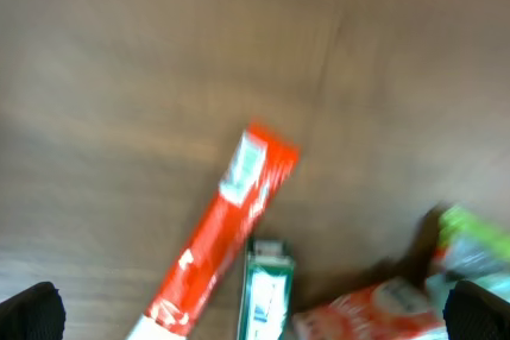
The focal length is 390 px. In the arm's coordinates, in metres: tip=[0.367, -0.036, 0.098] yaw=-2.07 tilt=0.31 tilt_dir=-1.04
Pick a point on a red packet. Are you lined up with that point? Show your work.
Red packet: at (264, 159)
Going straight down, the gripper lands at: (218, 185)
Offset right in the picture: about 0.025 m
Offset up in the picture: about 0.014 m
Picture right, in the arm's axes = (cos(yaw), sin(yaw)) = (cos(-2.07), sin(-2.07)) = (-0.479, -0.878)
Picture up, in the arm's axes = (-sin(yaw), cos(yaw)) = (0.878, -0.479)
Move = offset right * picture right + offset up * picture up = 0.025 * (-0.479, -0.878) + 0.014 * (0.878, -0.479) = (0.000, -0.029) m
New position = tip + move = (0.367, -0.036) + (0.000, -0.029) = (0.367, -0.065) m
Length of the move = sqrt(0.000^2 + (-0.029)^2) = 0.029 m
Lined up (within 0.02 m)? 0.029 >= 0.02, so no
